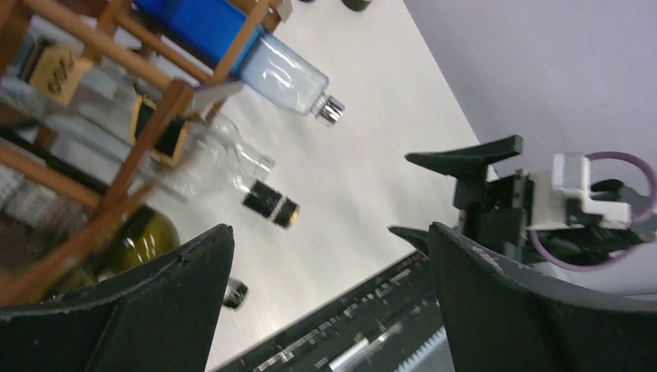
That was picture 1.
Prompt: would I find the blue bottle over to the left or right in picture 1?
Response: Left.

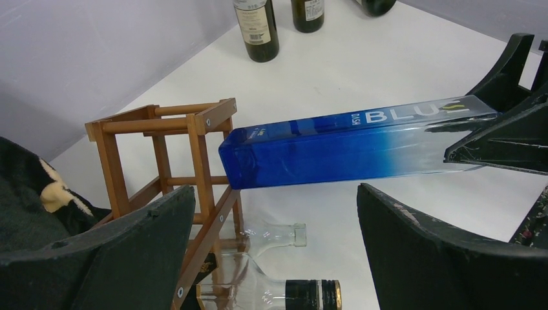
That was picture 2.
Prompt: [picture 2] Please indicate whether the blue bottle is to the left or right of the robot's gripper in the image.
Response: Right.

